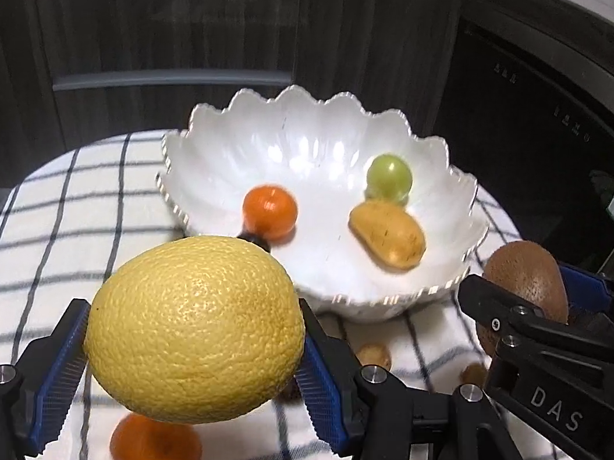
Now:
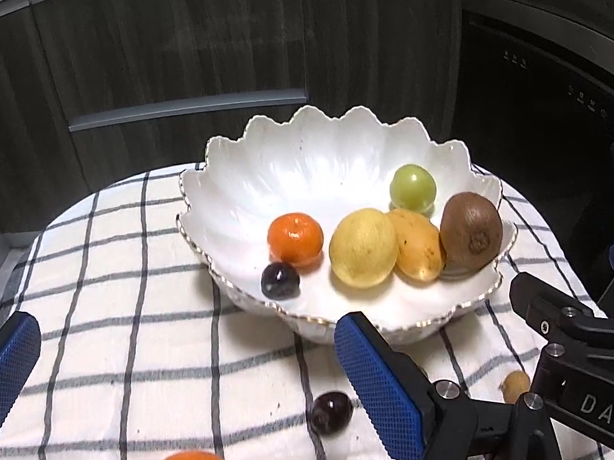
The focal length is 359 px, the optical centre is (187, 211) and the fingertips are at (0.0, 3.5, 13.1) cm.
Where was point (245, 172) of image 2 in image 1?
[227, 142]
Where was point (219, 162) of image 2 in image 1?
[202, 130]
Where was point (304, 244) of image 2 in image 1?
[278, 216]
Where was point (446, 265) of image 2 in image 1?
[415, 252]
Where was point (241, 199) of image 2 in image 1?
[220, 167]
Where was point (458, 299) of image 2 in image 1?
[424, 284]
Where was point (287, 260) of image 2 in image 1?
[260, 230]
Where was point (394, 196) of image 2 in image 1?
[370, 182]
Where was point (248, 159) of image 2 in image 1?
[231, 130]
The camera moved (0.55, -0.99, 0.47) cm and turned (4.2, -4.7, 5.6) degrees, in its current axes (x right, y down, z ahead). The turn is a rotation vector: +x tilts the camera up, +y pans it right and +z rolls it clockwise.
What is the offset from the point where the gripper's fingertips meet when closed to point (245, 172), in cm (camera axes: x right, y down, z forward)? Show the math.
Match in image 1: (227, 142)
Lens distortion: small
Without the rotation = (227, 142) rotated by (-4.2, 4.7, -5.6) degrees = (251, 163)
Disparity in y = 163 - 172 = -9 px, too small to triangulate
Depth ≈ 35.5 cm
Right of the camera ≈ 5.9 cm
Down from the camera ≈ -4.0 cm
Offset = (right, down, depth) - fingertips = (5.9, -4.0, 35.5) - (0.0, 3.5, 13.1) = (5.9, -7.5, 22.4) cm
Would the fingertips close on that exact spot? no
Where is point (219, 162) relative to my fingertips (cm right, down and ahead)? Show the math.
Match in image 1: (202, 130)
Lens distortion: small
Without the rotation = (202, 130) rotated by (-4.2, 4.7, -5.6) degrees = (225, 154)
Disparity in y = 154 - 162 = -8 px, too small to triangulate
Depth ≈ 34.0 cm
Right of the camera = (x - centre x) * depth / focal length = (219 - 187) * 34.0 / 359 = 3.0 cm
Down from the camera = (y - centre y) * depth / focal length = (162 - 211) * 34.0 / 359 = -4.6 cm
Offset = (right, down, depth) - fingertips = (3.0, -4.6, 34.0) - (0.0, 3.5, 13.1) = (3.0, -8.1, 20.9) cm
Would the fingertips close on that exact spot? no
